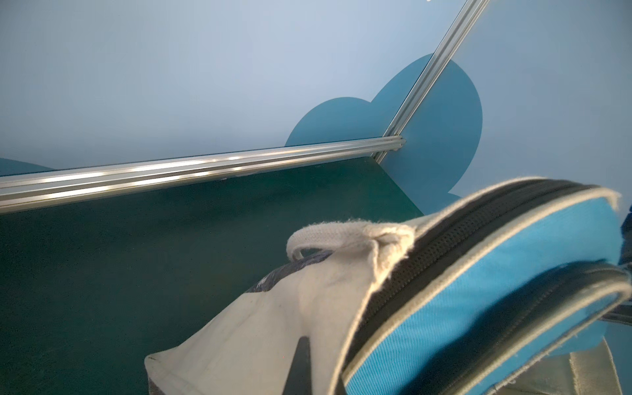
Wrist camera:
Guess how far the spot at pixel <97, 170> is from the lens.
=> 33.0 cm
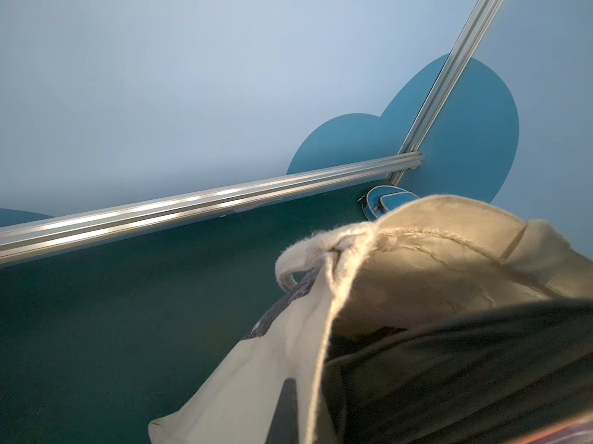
Guess how far the spot at pixel <239, 263> is from the lens.
=> 43.0 cm
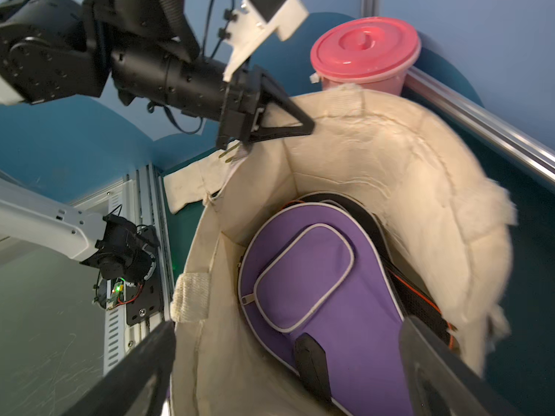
Guess how far the spot at pixel <90, 366> is from the lens.
=> 48.1 cm
